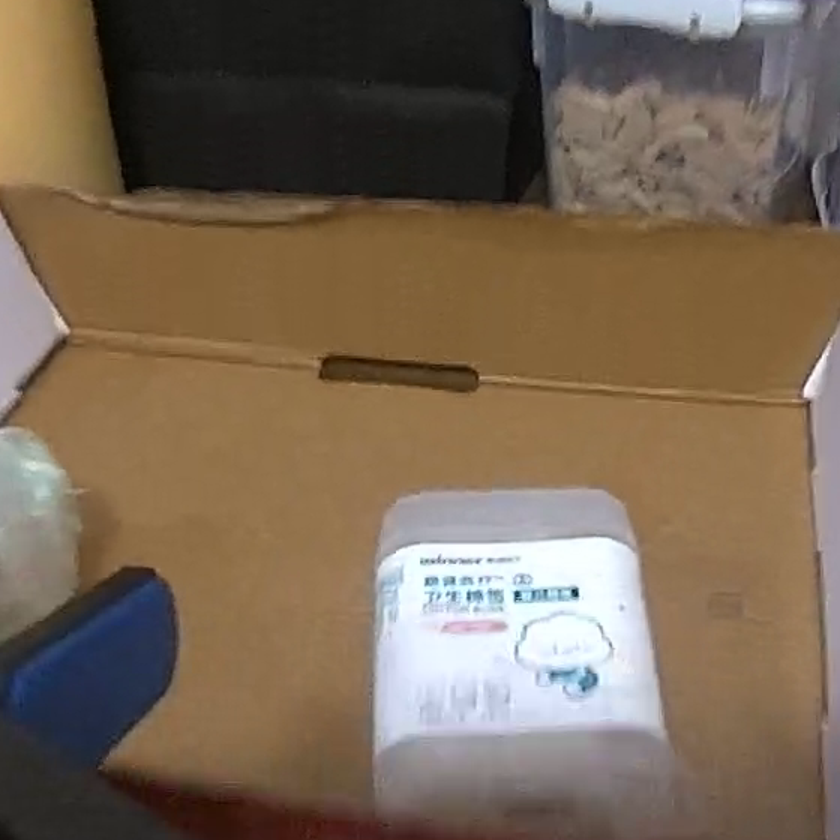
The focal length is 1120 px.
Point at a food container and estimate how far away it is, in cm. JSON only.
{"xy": [669, 83], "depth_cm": 43.5}
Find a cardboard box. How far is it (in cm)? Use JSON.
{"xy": [243, 374], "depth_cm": 40.4}
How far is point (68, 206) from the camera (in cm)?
38.7
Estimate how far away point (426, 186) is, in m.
0.499
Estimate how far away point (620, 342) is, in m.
0.385
